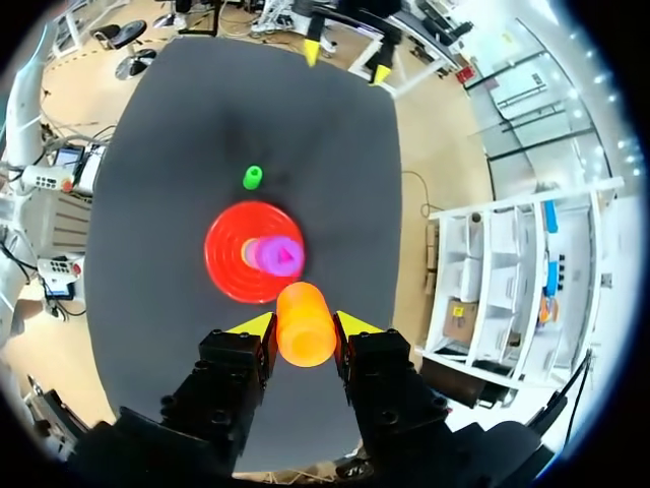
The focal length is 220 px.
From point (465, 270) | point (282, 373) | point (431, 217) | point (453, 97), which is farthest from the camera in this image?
point (453, 97)

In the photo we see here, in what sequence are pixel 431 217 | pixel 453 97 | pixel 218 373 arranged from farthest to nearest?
pixel 453 97, pixel 431 217, pixel 218 373

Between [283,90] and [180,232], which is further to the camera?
[283,90]

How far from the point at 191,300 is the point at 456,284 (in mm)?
1542

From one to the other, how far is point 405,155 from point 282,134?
4.545 ft

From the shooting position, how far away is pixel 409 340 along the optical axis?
1.393 m

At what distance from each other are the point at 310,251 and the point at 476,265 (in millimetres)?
1387

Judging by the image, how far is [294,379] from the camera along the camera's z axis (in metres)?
0.371

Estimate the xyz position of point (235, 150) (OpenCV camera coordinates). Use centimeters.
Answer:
(-14.3, -16.0, 35.6)

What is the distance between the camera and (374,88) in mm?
494

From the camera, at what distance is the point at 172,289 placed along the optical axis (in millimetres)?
306

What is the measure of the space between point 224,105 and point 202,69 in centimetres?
13.6

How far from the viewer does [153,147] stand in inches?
11.69

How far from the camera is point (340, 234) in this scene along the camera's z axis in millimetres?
423

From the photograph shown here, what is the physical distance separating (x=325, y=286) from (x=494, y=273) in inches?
48.75

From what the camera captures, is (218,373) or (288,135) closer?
(218,373)

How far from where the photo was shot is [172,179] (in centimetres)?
31.3

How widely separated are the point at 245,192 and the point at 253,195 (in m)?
0.016

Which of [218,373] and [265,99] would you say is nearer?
[218,373]

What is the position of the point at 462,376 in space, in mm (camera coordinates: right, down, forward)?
(1191, 1105, 1116)

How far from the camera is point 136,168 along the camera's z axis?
0.932 feet

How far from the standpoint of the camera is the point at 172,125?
0.310 m

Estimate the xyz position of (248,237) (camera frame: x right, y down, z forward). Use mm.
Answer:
(-103, 0, 336)
